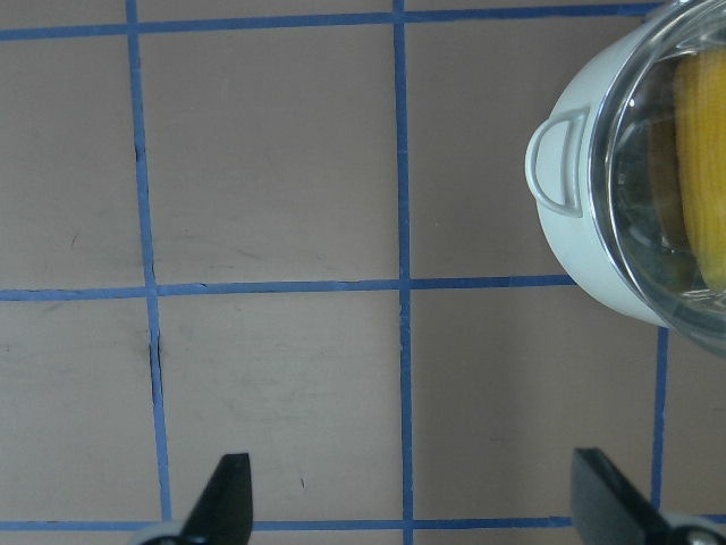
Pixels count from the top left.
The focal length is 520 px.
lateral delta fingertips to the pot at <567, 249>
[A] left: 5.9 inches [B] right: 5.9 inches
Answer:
B
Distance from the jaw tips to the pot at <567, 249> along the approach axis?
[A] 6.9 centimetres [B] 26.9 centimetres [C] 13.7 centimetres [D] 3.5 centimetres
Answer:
B
